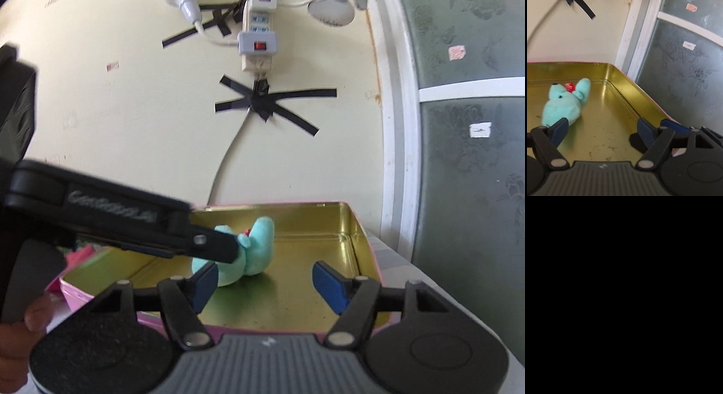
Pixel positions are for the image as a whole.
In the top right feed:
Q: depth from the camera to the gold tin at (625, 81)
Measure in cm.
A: 36.8 cm.
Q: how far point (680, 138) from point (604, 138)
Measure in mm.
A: 195 mm.
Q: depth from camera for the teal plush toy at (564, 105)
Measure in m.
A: 0.229 m.
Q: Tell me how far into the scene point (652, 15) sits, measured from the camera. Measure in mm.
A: 423 mm.
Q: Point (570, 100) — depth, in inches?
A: 9.4 in.
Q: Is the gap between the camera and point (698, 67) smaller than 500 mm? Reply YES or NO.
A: YES.
